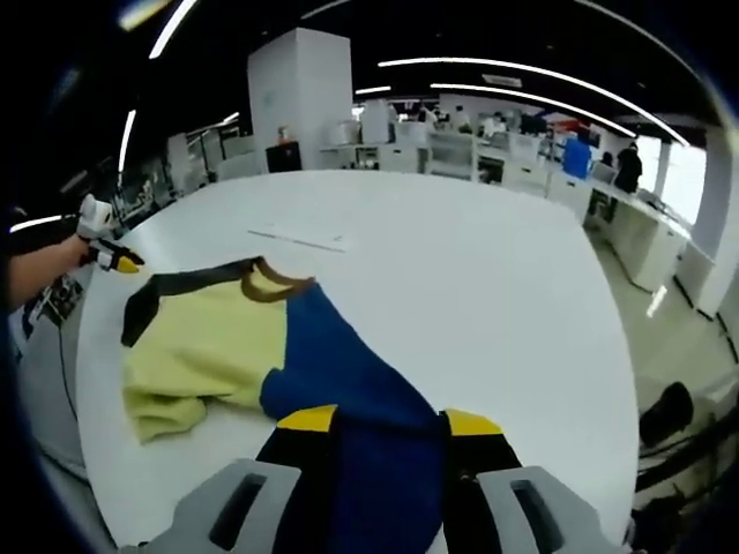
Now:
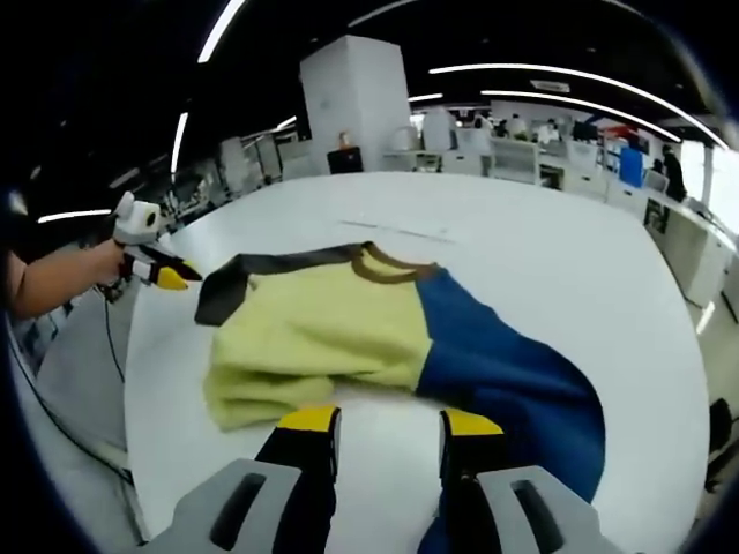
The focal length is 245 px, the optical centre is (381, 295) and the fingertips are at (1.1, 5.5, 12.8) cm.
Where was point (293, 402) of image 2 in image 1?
[178, 419]
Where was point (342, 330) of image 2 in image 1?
[210, 355]
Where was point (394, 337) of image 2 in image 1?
[245, 362]
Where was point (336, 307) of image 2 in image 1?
[213, 331]
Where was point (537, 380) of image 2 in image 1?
[367, 409]
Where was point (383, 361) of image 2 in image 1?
[237, 385]
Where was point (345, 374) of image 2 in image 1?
[212, 395]
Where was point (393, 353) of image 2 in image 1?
[243, 378]
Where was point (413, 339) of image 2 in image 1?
[261, 364]
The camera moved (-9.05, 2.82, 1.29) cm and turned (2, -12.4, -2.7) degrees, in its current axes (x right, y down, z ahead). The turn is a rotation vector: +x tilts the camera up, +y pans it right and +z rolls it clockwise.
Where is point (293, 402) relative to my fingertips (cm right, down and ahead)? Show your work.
Same point in image 1: (178, 419)
Lens distortion: too large to triangulate
Depth ≈ 16.5 cm
Right of the camera ≈ -6.7 cm
Down from the camera ≈ 8.1 cm
Offset = (right, down, depth) - fingertips = (-6.7, 8.1, 16.5) - (1.1, 5.5, 12.8) = (-7.8, 2.6, 3.7) cm
Is that point where the fingertips would close? no
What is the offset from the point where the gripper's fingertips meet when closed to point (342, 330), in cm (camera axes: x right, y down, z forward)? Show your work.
Same point in image 1: (210, 355)
Lens distortion: too large to triangulate
Depth ≈ 19.5 cm
Right of the camera = (x - centre x) * depth / focal length = (342 - 381) * 19.5 / 245 = -3.1 cm
Down from the camera = (y - centre y) * depth / focal length = (330 - 295) * 19.5 / 245 = 2.8 cm
Offset = (right, down, depth) - fingertips = (-3.1, 2.8, 19.5) - (1.1, 5.5, 12.8) = (-4.2, -2.7, 6.7) cm
Is that point where the fingertips would close? no
